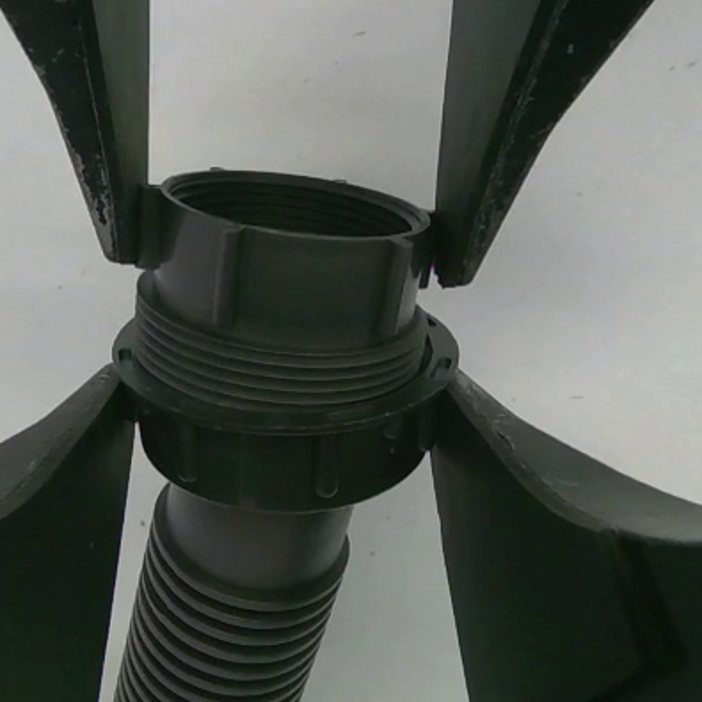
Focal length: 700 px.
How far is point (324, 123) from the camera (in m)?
0.327
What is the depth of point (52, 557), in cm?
9.4
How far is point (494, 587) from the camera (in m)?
0.099
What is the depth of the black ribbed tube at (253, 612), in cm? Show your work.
Real size ≈ 4.1 cm
Edge pixels: (138, 589), (325, 627)
Size in the image = √((325 − 138)² + (627 − 589)²) = 191 px
Depth = focal length × real size / size in the image = 700 × 4.1 / 191 = 15.0 cm
